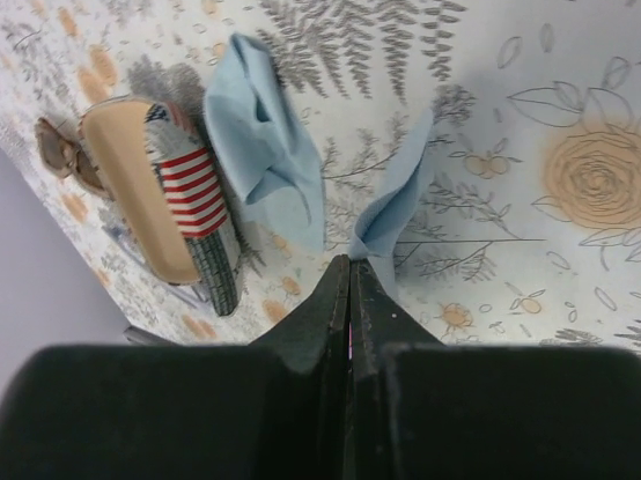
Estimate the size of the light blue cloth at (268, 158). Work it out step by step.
True size ≈ 12.9 cm
Edges: (225, 54), (305, 246)
Apparent size = √((305 - 225)² + (246 - 54)²) = 208 px
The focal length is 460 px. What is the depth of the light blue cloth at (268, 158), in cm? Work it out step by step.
Distance from the camera = focal length × true size / apparent size = 460 × 12.9 / 208 = 28.5 cm
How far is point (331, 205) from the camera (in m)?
0.263
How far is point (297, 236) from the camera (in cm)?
30.1
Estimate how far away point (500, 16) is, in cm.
15.3
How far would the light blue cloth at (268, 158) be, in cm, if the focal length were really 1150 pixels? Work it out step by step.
Distance from the camera = focal length × true size / apparent size = 1150 × 12.9 / 208 = 71.3 cm
